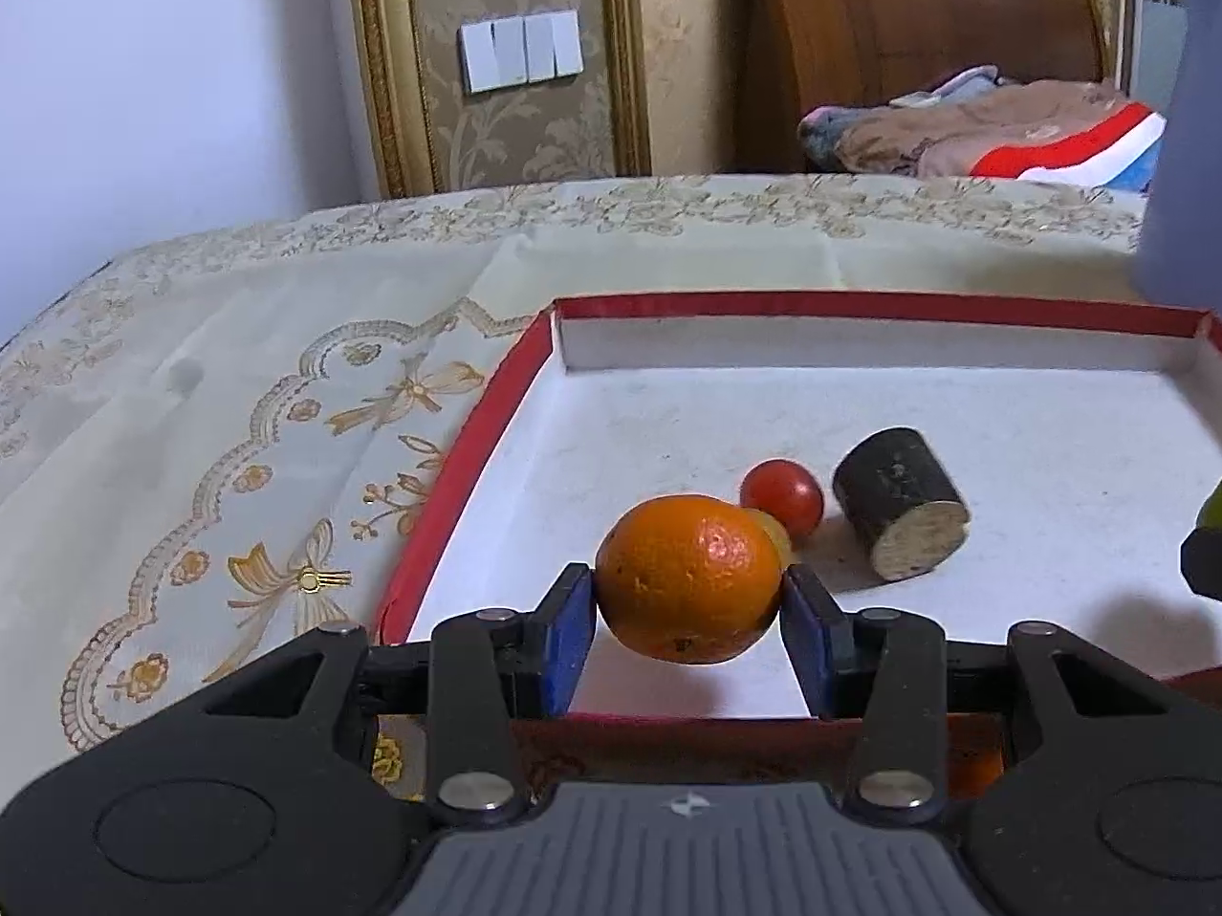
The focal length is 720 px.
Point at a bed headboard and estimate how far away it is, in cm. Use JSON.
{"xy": [896, 51], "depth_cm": 124.8}
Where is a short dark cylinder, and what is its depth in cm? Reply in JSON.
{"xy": [901, 516], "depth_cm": 19.3}
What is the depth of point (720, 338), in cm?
30.7
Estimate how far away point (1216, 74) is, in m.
0.285
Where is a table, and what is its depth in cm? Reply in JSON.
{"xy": [217, 385], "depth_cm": 33.0}
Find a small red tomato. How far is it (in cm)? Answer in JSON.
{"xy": [783, 495], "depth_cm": 21.6}
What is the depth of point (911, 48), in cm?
128.0
